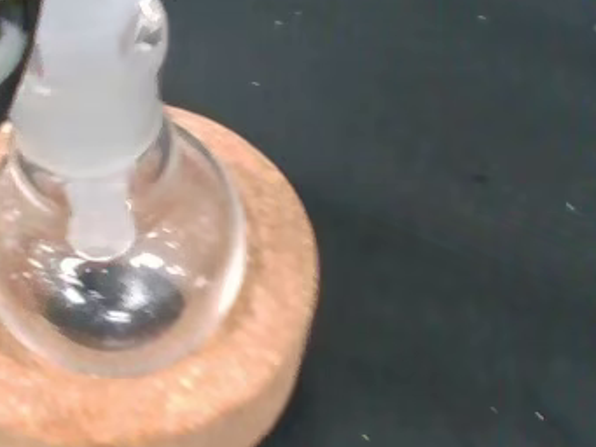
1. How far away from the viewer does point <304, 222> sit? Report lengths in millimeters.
211 millimeters
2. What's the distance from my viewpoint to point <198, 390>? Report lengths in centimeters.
18.8 centimeters
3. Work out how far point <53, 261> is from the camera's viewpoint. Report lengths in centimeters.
18.6 centimeters
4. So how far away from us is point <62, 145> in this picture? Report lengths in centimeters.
16.5 centimeters
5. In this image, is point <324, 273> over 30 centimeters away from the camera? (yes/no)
no
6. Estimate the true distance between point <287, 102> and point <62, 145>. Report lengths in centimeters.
11.0 centimeters
